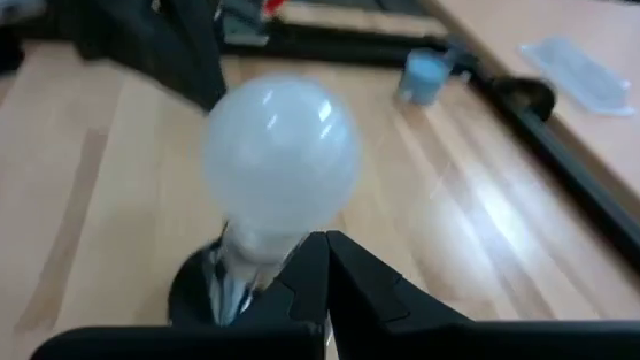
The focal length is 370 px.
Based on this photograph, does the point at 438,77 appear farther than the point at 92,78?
Yes

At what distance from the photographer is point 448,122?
42.9cm

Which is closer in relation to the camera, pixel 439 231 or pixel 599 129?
pixel 439 231

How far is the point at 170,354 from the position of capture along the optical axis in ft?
0.109

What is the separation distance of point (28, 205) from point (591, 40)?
897 millimetres

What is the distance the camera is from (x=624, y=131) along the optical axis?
0.484 meters

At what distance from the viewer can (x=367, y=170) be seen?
34.0 centimetres

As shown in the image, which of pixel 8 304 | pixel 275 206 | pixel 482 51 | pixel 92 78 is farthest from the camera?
pixel 482 51

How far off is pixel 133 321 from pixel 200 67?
151mm

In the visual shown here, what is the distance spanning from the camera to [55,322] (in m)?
0.195

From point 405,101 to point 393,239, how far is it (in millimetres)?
207

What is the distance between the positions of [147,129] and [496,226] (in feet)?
1.022

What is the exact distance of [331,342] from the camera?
0.733 feet

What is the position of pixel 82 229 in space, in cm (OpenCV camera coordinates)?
(-15.8, 3.3, 23.8)

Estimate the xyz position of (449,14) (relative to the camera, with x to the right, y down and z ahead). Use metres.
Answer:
(0.229, -0.292, 0.675)

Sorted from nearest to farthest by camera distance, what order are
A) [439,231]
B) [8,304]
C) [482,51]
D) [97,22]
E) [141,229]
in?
[97,22]
[8,304]
[141,229]
[439,231]
[482,51]

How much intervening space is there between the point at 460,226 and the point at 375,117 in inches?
5.81

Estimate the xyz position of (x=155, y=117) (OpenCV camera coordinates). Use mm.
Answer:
(-149, -56, 331)

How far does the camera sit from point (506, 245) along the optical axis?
1.024 ft

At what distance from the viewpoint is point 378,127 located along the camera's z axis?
1.289 ft

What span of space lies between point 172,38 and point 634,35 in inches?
39.34

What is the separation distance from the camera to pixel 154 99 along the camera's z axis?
349mm

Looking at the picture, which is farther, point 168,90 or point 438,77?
point 438,77
